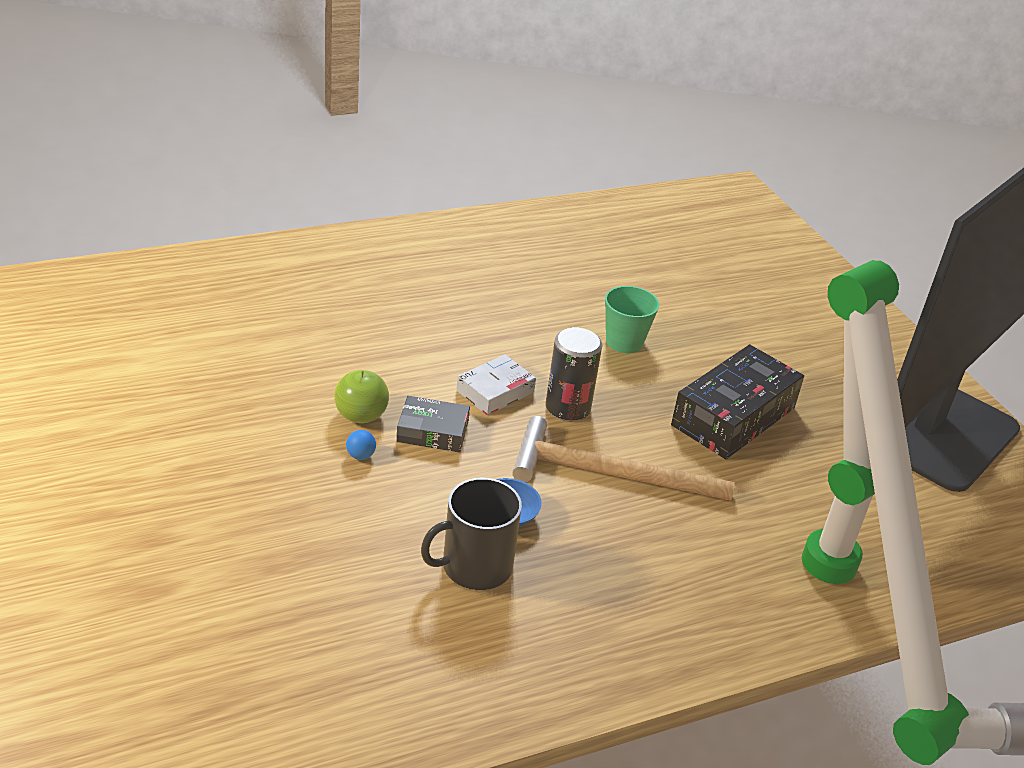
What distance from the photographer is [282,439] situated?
1693 millimetres

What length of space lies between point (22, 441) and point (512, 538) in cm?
66.6

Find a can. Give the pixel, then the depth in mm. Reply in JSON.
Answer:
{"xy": [573, 374], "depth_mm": 1725}

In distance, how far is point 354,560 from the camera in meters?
1.53

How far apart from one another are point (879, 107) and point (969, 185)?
563 millimetres

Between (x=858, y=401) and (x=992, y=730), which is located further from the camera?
(x=858, y=401)

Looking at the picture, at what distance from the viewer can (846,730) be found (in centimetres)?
248.8

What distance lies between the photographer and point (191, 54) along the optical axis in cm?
459.1

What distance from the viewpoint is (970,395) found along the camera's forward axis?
1.91 meters

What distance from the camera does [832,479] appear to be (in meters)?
1.51

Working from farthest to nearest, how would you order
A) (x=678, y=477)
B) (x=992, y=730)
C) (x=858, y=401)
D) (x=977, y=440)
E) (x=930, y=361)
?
(x=977, y=440) > (x=678, y=477) > (x=930, y=361) > (x=858, y=401) > (x=992, y=730)

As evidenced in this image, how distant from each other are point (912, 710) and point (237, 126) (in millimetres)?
3407

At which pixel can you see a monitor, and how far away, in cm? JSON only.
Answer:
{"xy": [959, 336], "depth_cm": 162.6}

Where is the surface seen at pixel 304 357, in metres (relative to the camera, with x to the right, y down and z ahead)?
(-0.303, -0.039, 1.838)

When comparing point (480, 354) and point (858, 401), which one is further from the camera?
point (480, 354)

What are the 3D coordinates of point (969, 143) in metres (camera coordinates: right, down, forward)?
(1.687, -0.887, 4.637)

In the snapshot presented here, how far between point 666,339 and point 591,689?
70.1cm

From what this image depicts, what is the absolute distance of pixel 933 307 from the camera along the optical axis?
57.28 inches

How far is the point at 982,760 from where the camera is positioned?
8.081 ft
